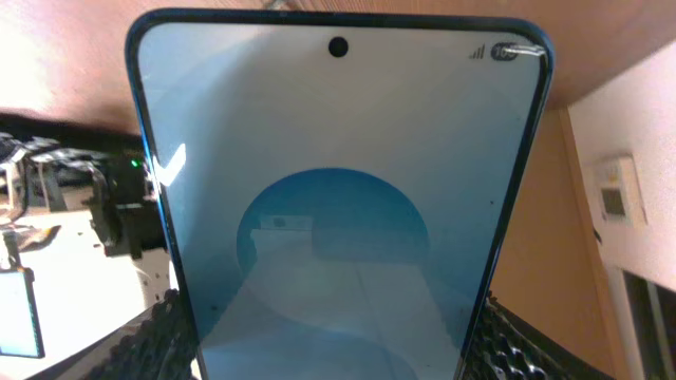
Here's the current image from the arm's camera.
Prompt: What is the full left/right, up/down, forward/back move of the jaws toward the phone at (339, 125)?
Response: 1 millimetre right, 54 millimetres up and 6 millimetres back in the gripper frame.

